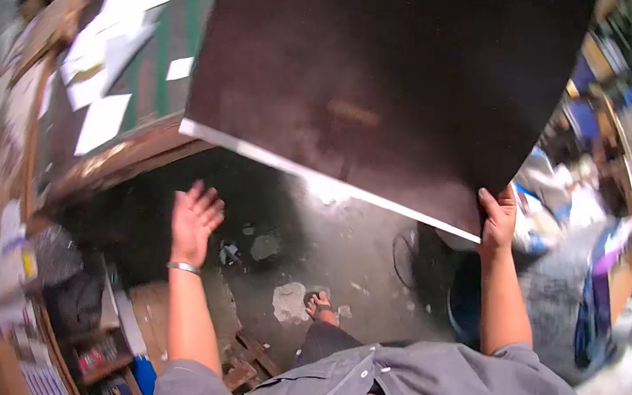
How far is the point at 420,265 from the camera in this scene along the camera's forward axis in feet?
4.15

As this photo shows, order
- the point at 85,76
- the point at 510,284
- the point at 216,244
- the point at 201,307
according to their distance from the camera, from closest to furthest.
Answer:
the point at 510,284
the point at 201,307
the point at 85,76
the point at 216,244

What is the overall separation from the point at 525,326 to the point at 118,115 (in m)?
1.01

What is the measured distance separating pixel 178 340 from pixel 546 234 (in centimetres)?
103.1

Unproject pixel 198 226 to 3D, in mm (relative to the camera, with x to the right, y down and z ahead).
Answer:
(-233, 58, 506)

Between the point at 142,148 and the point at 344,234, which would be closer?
the point at 142,148

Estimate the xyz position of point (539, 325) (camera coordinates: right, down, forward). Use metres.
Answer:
(0.697, 0.416, 0.574)

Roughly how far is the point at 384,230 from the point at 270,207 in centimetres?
56.5

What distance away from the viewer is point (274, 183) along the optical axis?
1309 mm

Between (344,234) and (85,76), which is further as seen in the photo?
(344,234)

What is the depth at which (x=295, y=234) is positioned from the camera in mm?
1288

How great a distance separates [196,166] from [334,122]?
1119 mm

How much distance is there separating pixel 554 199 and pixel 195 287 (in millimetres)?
1095

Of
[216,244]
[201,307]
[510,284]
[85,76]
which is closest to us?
[510,284]

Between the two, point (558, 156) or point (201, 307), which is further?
point (558, 156)

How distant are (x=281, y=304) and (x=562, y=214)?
1248 millimetres

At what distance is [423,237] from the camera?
1.27m

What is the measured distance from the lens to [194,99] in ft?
1.38

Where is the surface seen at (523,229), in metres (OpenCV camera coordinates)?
(0.636, 0.106, 0.660)

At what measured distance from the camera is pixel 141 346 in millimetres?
1002

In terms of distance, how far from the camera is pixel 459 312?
1151 millimetres

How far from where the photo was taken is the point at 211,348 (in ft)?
1.29

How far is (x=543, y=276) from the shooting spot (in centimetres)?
63.1
